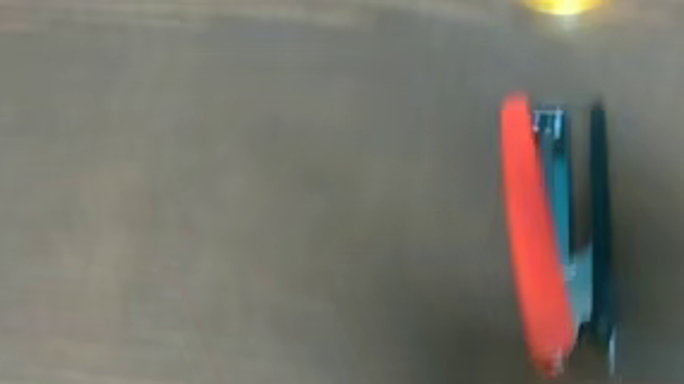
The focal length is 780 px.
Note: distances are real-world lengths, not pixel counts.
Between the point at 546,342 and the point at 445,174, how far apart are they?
8.8cm

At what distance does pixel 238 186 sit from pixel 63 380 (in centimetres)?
9.7

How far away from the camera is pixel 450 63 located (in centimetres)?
33.1

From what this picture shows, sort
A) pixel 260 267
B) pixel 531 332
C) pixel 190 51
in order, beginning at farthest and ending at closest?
pixel 190 51 > pixel 260 267 > pixel 531 332

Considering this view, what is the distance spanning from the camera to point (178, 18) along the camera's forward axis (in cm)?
37.9

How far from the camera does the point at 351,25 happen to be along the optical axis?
0.353m

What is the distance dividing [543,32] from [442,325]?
13.5 cm

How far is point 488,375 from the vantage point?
26.6cm

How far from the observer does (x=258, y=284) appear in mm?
306

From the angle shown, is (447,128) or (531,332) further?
(447,128)

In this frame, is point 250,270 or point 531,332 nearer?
point 531,332

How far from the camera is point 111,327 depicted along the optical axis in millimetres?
314

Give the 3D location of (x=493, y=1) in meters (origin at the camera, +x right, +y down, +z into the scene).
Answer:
(0.067, -0.084, 0.340)

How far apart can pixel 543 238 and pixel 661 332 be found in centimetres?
5.4

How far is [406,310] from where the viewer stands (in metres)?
0.285

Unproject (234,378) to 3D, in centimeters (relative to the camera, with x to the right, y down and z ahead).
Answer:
(-3.8, 6.8, 29.1)

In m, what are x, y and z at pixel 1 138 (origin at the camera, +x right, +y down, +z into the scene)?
(-0.143, -0.022, 0.371)

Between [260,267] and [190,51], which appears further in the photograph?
[190,51]

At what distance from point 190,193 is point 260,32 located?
82mm

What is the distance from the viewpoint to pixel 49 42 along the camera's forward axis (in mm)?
391

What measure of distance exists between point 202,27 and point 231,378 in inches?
6.47

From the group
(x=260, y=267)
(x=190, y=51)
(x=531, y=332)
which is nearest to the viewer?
(x=531, y=332)

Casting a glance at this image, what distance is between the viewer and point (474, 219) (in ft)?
0.969
